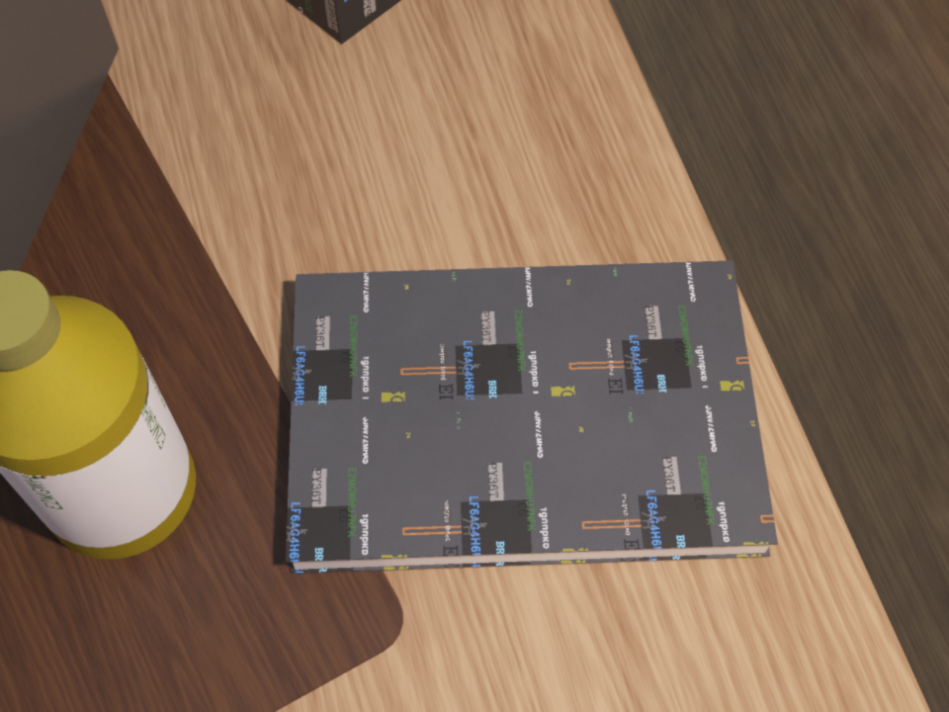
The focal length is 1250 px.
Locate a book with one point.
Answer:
(523,418)

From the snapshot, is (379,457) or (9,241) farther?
(9,241)

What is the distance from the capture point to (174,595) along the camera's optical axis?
1.679 ft

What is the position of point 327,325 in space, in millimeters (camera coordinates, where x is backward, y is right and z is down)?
(-553, -65, -13)

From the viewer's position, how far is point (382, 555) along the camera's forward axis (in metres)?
0.504

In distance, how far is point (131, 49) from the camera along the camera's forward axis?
65.2cm

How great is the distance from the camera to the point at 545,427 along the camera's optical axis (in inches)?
20.87

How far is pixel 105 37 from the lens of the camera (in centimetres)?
63.1

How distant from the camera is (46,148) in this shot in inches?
23.25

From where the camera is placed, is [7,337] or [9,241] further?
[9,241]

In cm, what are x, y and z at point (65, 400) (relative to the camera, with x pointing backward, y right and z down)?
(-42.1, -13.8, 1.5)

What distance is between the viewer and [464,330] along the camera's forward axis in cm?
55.2

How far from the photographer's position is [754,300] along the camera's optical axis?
0.893 metres

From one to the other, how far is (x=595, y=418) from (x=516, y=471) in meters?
0.042

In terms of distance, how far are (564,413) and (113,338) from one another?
0.634ft

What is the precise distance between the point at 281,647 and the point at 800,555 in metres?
0.218

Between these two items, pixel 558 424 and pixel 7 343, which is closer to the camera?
pixel 7 343

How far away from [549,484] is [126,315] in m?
0.212
